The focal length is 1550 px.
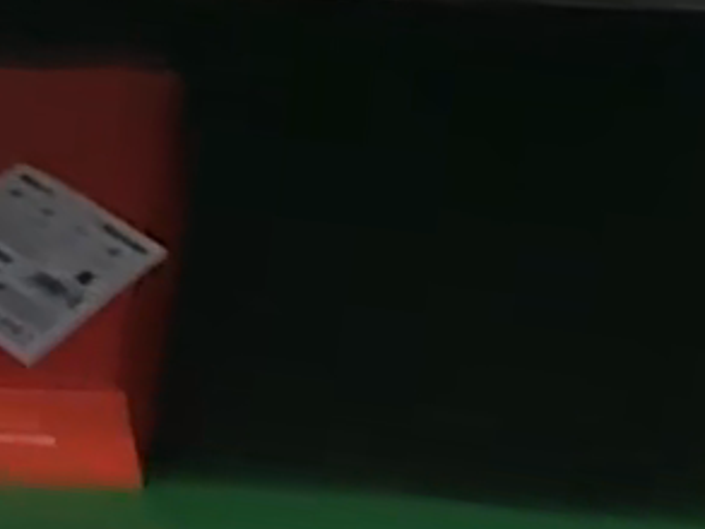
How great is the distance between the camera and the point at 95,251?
57.8 centimetres

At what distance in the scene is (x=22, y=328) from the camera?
548 mm

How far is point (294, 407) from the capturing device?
857 mm

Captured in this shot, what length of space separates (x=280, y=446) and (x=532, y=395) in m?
0.16

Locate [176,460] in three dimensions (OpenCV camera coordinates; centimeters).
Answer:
(-9.3, 10.4, 81.3)

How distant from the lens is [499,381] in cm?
90.6

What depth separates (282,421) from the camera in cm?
85.7

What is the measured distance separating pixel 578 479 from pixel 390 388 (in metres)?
0.13

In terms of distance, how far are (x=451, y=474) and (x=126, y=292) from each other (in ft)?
1.26

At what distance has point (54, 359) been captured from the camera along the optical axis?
1.766 ft

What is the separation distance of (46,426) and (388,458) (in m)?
0.37

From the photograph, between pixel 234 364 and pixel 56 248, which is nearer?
pixel 56 248

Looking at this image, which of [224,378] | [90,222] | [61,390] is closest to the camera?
[61,390]

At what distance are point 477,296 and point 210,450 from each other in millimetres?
183

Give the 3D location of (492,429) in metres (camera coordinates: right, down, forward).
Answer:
(0.081, 0.096, 0.904)

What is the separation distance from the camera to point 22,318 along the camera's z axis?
0.55m

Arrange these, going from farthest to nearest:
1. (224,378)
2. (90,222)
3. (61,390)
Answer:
(224,378) > (90,222) > (61,390)

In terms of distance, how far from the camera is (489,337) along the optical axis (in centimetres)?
90.4

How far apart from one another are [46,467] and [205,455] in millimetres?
286

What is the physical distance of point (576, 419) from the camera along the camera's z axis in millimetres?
919

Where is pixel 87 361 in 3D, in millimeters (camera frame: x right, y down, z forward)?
(-93, 34, 541)

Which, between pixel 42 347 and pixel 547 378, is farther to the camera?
pixel 547 378

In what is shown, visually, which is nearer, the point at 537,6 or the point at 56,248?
the point at 56,248
